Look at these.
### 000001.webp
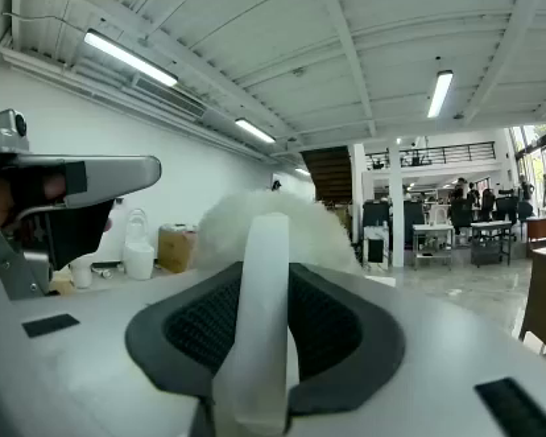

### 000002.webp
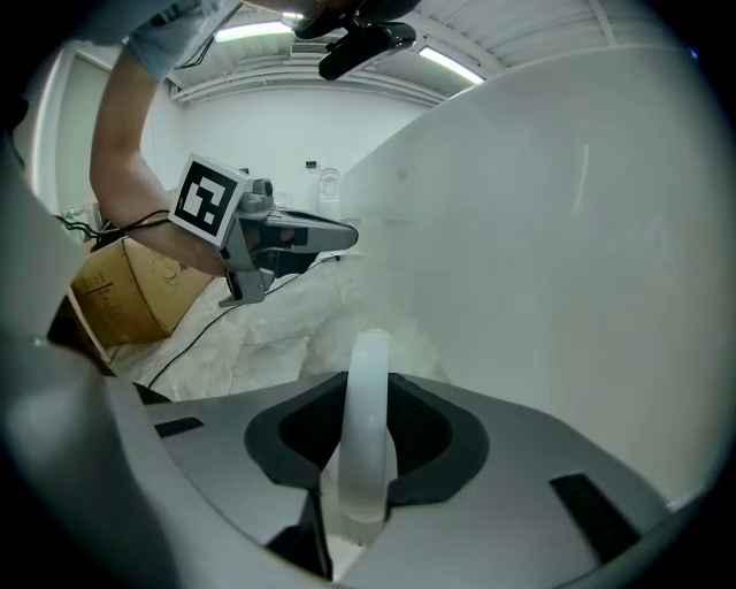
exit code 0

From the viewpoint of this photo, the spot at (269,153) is 7.1 feet away.
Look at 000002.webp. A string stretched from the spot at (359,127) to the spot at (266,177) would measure 5.9 feet.
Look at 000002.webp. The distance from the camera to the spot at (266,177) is 7.7 feet.
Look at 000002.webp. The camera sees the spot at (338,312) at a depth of 2.3 feet.
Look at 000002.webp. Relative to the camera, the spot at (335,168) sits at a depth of 8.5 feet.
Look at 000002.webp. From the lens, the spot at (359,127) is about 7.7 feet away.
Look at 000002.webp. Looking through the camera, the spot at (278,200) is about 7.6 feet away.
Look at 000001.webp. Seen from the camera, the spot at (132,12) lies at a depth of 3.3 feet.
